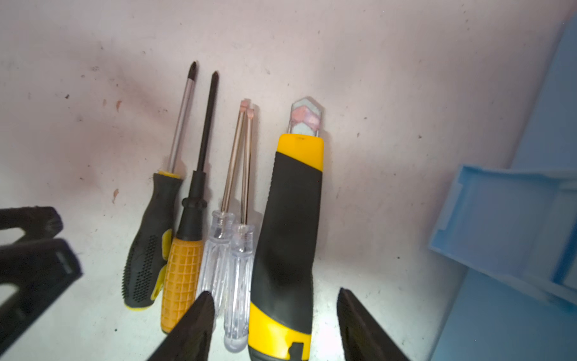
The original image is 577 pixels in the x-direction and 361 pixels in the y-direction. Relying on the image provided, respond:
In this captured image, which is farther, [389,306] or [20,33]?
[20,33]

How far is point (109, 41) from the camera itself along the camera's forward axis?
6.06 inches

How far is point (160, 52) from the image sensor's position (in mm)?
151

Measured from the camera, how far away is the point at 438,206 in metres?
0.14

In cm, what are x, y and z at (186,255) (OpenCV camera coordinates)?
(-6.4, 4.4, 12.9)

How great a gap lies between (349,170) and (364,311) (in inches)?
3.14

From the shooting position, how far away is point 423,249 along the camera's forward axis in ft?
0.45

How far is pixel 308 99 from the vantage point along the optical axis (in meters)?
0.14

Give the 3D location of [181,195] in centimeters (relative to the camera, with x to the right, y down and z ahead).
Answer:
(-7.7, 1.0, 14.7)

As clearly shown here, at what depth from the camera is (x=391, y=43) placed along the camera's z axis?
139 mm

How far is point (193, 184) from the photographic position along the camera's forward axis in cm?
13.7

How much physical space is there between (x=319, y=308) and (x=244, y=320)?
0.157 ft

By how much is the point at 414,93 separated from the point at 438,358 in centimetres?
14.8

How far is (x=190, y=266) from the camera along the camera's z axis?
0.13m

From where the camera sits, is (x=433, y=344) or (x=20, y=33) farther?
(x=20, y=33)

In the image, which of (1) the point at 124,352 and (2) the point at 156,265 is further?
(1) the point at 124,352

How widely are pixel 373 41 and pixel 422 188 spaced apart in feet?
0.30

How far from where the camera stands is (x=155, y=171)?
15.0cm

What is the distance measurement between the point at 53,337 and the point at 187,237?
5.91 inches

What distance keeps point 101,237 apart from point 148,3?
0.17 m

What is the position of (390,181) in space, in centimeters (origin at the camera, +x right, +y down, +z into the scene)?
(6.2, 0.1, 13.9)
